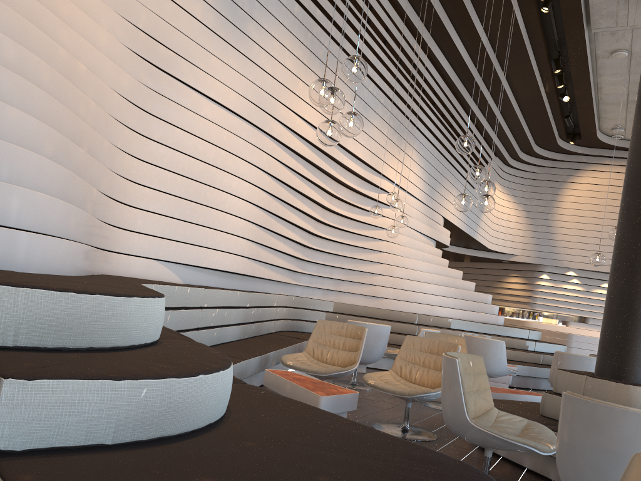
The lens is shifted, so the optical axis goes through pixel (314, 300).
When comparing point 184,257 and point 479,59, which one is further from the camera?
point 479,59

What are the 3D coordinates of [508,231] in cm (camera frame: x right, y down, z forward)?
(545, -193, 1547)

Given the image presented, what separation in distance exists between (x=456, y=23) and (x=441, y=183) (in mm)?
2814

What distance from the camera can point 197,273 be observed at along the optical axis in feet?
16.5

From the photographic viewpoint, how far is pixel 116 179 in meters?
3.84

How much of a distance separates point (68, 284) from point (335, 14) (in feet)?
18.9

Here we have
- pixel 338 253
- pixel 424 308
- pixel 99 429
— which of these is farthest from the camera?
pixel 424 308

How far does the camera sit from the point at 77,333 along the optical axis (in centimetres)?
157

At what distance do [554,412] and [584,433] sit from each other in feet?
6.47

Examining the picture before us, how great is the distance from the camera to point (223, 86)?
4.85 m

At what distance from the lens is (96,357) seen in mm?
1542

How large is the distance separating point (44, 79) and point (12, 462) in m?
2.38

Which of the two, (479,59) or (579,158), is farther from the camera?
(579,158)

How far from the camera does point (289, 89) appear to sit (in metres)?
5.78

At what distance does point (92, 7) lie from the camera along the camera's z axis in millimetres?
3570

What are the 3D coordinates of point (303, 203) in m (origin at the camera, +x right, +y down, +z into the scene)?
(-0.13, -1.20, 6.81)

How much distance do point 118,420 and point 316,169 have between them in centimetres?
578

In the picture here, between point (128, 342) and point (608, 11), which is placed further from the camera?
point (608, 11)

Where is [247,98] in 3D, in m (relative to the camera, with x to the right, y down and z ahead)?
(-0.62, -1.89, 5.17)

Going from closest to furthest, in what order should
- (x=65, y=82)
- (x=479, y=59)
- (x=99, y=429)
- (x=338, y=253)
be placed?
(x=99, y=429), (x=65, y=82), (x=338, y=253), (x=479, y=59)

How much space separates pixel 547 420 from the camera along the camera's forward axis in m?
3.87

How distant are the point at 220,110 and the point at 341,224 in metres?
3.43

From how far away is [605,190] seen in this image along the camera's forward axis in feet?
49.2
